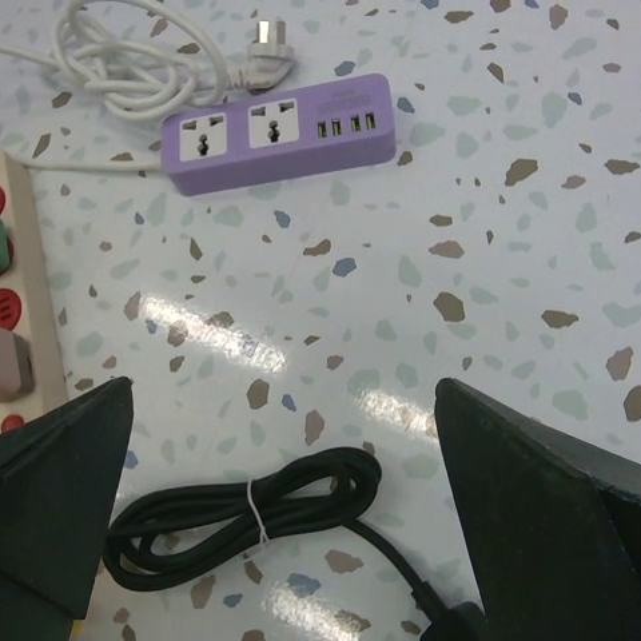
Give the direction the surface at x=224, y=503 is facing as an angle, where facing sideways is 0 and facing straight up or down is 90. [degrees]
76 degrees.

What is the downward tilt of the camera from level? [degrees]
71 degrees.

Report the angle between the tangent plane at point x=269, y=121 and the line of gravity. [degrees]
88 degrees.

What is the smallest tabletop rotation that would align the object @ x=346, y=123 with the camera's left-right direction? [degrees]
5 degrees.

